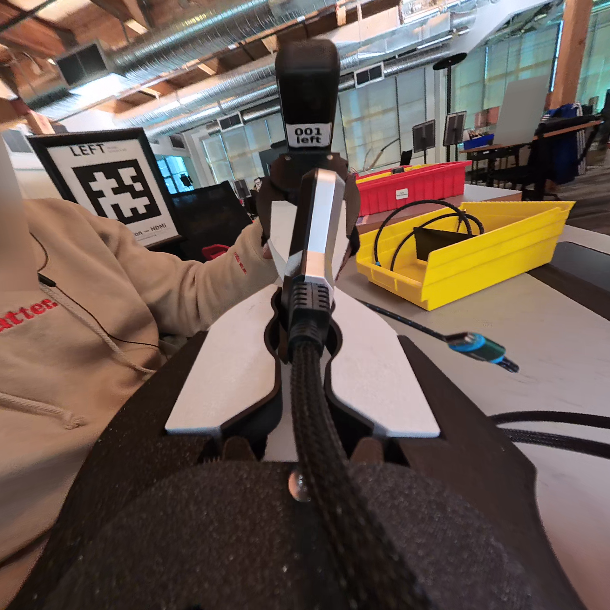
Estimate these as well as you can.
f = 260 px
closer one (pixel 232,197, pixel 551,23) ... Pixel 232,197.
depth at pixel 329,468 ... 0.05 meters.
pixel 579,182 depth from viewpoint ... 3.66 meters.
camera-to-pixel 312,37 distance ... 4.35 meters.
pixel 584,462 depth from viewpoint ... 0.19 meters.
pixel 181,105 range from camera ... 4.77 meters.
